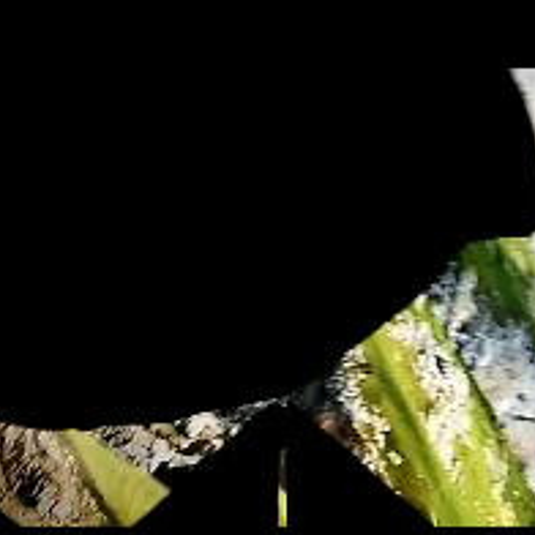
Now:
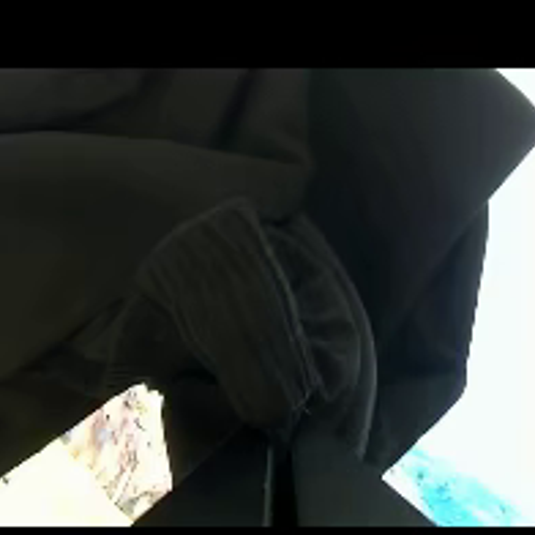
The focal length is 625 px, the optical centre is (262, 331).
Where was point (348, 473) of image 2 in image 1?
on the gripper
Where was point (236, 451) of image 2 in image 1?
on the gripper
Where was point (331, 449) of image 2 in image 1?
on the gripper
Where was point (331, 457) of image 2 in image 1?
on the gripper
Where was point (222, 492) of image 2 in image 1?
on the gripper
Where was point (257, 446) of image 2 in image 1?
on the gripper
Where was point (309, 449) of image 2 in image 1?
on the gripper
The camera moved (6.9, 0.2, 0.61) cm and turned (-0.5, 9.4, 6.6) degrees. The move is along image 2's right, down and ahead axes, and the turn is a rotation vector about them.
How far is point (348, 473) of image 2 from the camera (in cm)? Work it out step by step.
Match in image 1: it moves with the camera, so can't triangulate
Depth ≈ 12.1 cm
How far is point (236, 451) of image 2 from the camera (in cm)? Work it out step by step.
Match in image 1: it moves with the camera, so can't triangulate
Depth ≈ 13.1 cm
